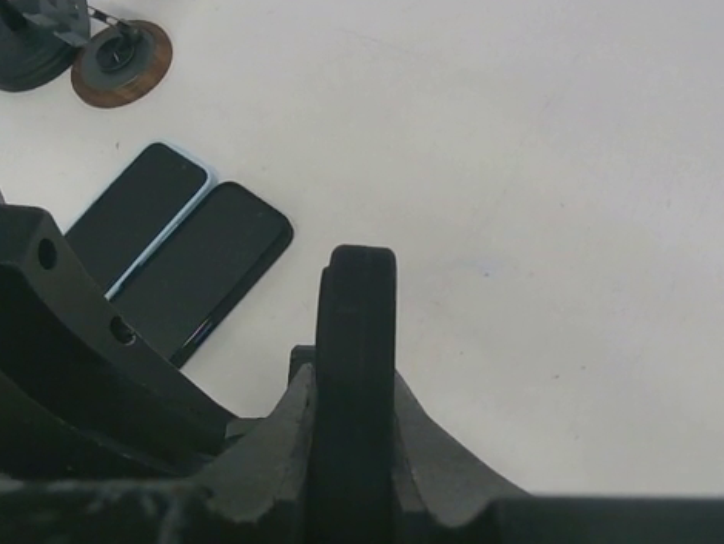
The photo places the spot at pixel [470, 496] at a depth of 7 centimetres.
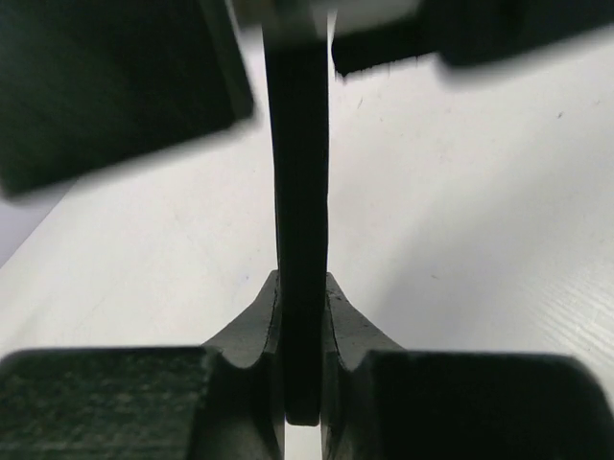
The photo places the spot at pixel [531, 272] at a depth of 24 centimetres.
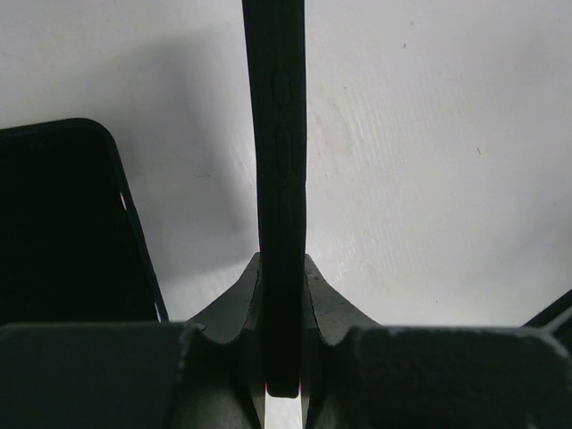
The photo places the spot at pixel [236, 132] at a depth of 20 centimetres.
